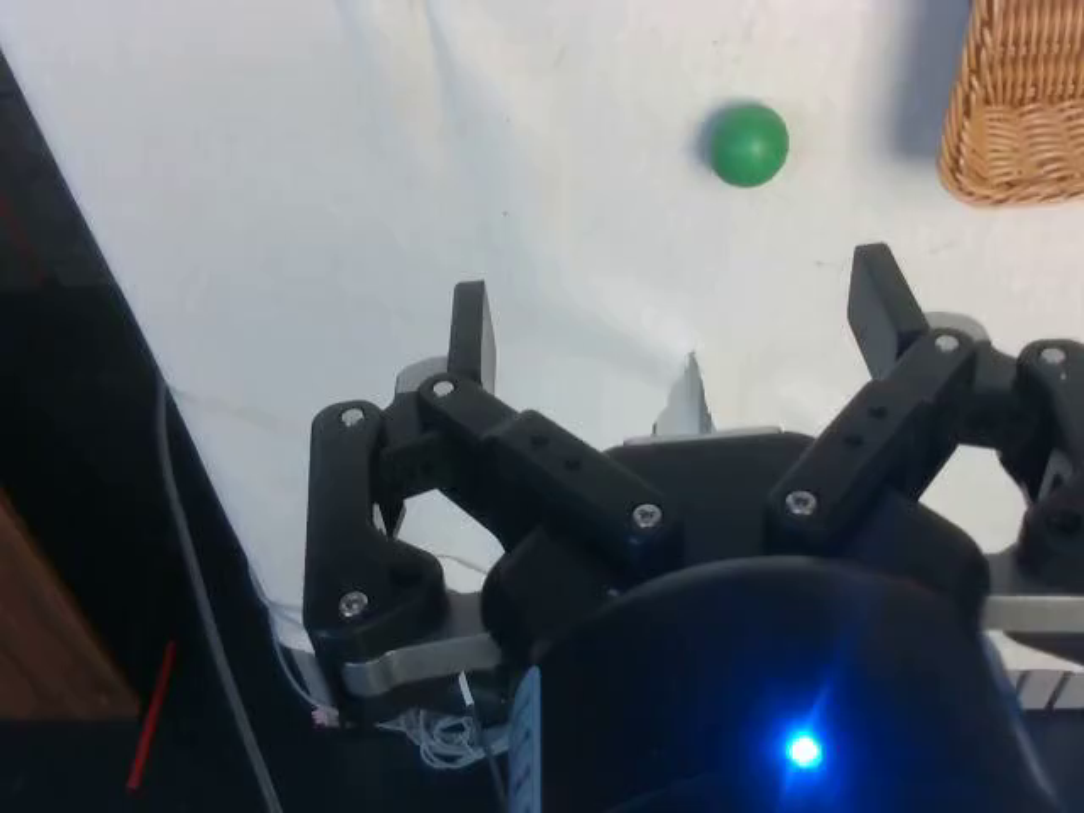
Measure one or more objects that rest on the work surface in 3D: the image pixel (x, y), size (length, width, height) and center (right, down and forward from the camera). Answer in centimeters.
green ball: [749, 143]; [3.8, 3.6, 3.8]; [11.2, -14.6, 56.5] cm

